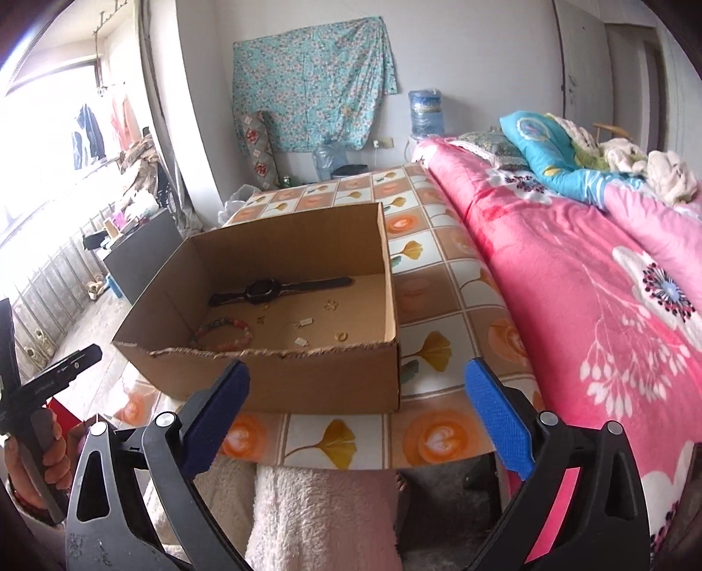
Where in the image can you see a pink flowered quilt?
(592, 286)

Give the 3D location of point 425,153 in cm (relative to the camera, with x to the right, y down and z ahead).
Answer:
(22.5, -44.8, 79.8)

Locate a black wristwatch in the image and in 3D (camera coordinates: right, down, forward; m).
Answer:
(281,290), at (-0.112, 0.003, 0.385)

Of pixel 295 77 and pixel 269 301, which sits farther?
pixel 295 77

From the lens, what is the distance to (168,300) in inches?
11.63

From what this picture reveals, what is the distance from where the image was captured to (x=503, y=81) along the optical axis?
1434mm

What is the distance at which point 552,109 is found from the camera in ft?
4.851

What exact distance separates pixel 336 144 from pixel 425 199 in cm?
166.0

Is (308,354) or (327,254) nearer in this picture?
(308,354)

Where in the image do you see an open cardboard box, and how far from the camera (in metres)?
(281, 378), 0.191 metres

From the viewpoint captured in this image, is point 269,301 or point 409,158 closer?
point 269,301

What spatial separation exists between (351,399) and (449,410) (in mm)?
90

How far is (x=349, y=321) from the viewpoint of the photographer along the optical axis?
32.6 cm

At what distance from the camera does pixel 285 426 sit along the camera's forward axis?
232mm

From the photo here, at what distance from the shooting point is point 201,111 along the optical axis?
1331 millimetres

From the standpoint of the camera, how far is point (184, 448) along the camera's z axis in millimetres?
54

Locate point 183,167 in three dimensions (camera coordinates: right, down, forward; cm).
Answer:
(-127.2, -87.8, 151.5)

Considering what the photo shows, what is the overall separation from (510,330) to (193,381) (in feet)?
1.091

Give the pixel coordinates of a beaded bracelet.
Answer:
(224, 334)

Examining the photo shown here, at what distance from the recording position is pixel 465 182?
536 millimetres

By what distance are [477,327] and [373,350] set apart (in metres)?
0.162
